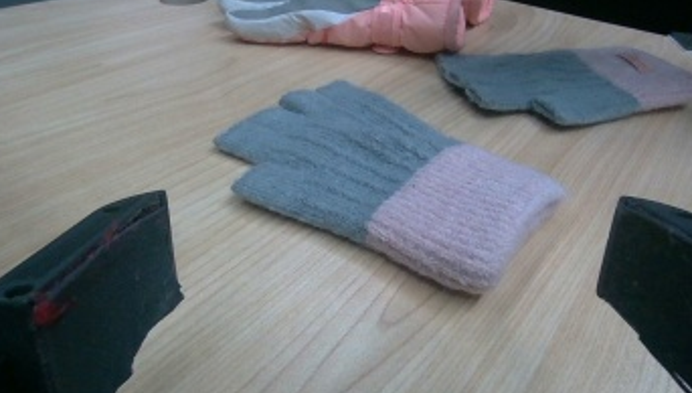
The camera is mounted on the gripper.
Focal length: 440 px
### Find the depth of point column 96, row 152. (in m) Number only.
0.226

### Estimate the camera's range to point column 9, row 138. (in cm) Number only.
23.3

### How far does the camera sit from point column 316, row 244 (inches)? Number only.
7.1

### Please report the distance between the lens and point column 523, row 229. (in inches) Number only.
6.5

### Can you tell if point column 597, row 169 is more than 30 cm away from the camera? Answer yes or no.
no

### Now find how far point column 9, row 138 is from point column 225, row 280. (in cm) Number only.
16.5

